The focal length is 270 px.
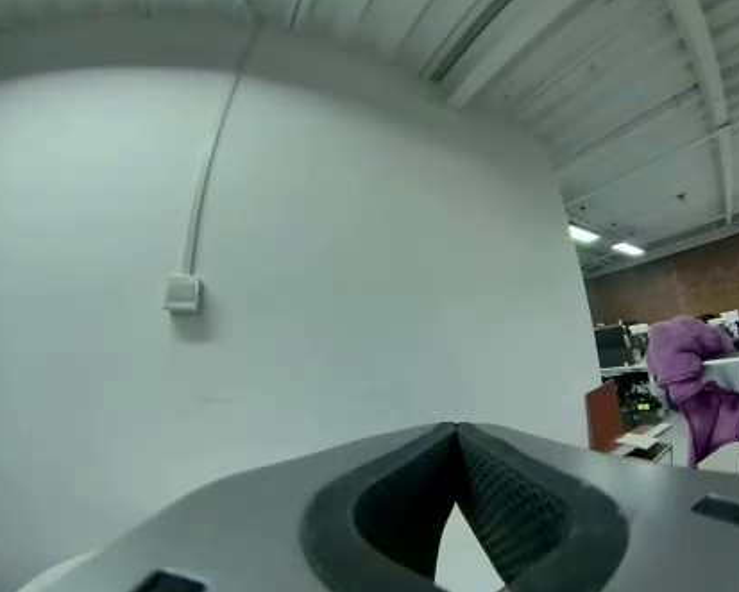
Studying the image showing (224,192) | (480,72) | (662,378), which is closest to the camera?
(662,378)

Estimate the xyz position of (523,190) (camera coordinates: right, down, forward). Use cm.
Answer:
(86.6, -63.2, 132.8)

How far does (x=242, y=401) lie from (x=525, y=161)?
6.157 feet

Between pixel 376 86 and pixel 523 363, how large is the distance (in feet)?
4.758

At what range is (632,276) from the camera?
3496 mm

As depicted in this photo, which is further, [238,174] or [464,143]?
[464,143]

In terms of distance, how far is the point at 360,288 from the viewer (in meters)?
0.874

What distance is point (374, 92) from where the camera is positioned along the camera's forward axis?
1.077 metres

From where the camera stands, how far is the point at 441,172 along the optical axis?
1.109 m

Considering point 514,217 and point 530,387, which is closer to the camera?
point 530,387

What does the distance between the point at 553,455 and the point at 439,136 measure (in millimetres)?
1392

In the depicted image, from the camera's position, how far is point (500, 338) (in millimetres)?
1022

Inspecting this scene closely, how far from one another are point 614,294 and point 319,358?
5542 millimetres

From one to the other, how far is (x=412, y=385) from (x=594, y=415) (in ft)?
4.074

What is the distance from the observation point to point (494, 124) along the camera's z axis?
4.511 ft

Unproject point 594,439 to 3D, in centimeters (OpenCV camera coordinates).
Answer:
(123.2, 86.1, 108.1)

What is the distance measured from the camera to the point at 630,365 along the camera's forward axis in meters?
2.211

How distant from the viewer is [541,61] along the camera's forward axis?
1.013 m

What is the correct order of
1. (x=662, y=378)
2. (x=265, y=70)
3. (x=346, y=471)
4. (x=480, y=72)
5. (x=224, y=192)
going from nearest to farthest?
(x=346, y=471), (x=662, y=378), (x=224, y=192), (x=265, y=70), (x=480, y=72)

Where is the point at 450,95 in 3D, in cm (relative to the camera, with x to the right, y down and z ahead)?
(36.9, -108.4, 120.2)

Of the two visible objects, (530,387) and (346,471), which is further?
(530,387)

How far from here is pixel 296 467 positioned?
82mm

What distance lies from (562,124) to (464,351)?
1.870m
